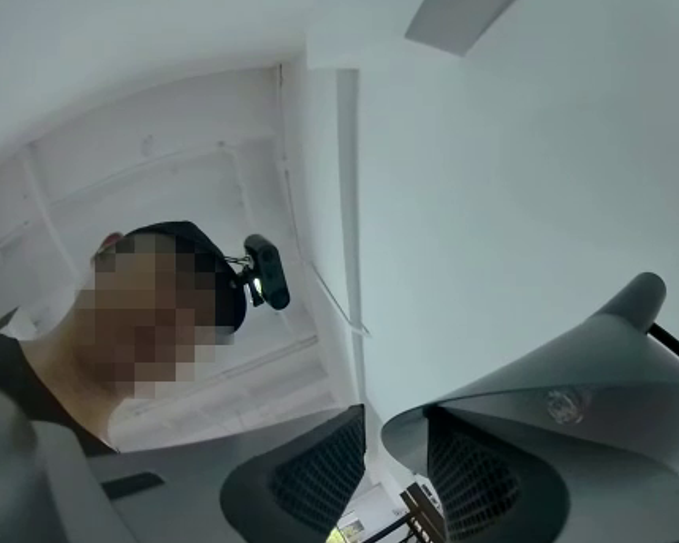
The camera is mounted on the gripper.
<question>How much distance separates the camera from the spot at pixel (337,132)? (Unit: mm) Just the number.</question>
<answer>769</answer>
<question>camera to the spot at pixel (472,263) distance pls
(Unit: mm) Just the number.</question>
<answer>454</answer>
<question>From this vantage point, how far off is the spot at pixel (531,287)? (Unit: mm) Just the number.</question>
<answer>329</answer>
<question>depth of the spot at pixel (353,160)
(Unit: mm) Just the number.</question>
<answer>831</answer>
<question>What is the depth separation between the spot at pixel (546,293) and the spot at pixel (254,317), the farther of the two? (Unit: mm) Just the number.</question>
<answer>2191</answer>
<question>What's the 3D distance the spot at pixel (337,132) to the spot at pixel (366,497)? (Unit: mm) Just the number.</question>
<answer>5272</answer>
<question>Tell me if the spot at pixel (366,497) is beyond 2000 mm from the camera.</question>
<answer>yep</answer>
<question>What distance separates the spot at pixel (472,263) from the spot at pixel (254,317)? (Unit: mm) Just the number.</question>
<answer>2404</answer>
